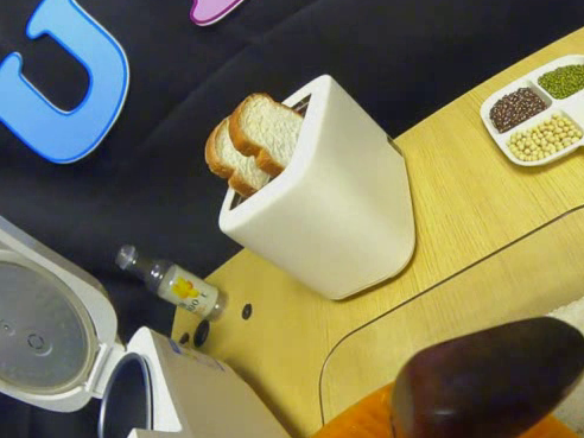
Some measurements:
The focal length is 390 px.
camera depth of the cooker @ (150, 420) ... 0.244 metres
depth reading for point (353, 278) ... 0.354 metres
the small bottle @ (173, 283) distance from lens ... 0.547 metres
